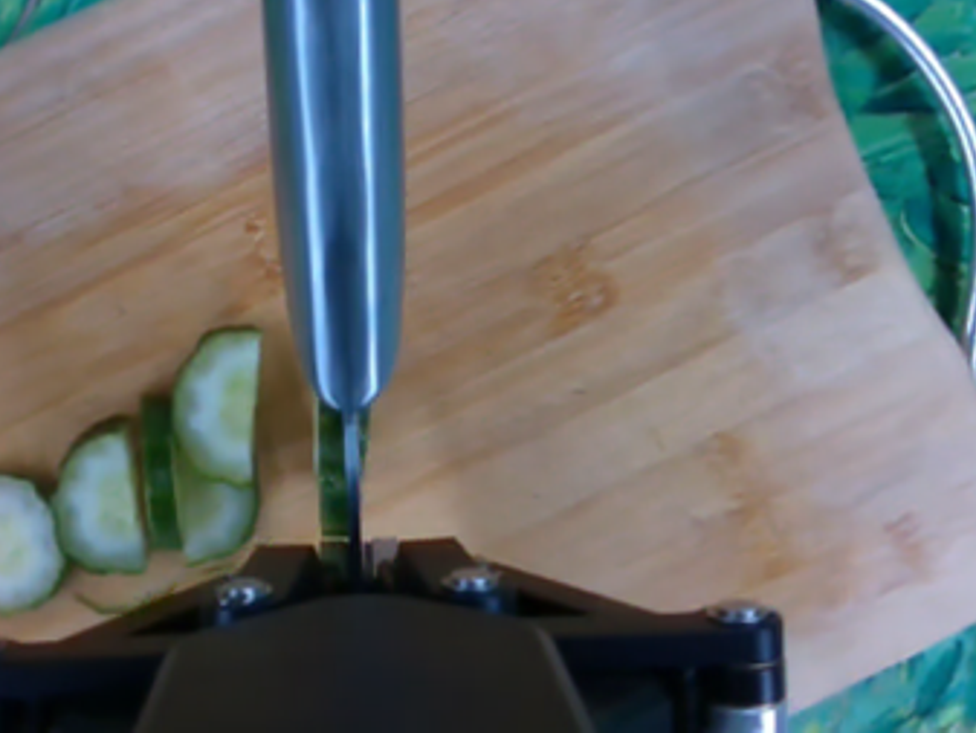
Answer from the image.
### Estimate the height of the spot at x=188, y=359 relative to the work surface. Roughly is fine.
2 centimeters.

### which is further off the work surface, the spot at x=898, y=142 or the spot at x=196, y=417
The spot at x=196, y=417.

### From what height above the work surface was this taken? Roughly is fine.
32 centimeters.

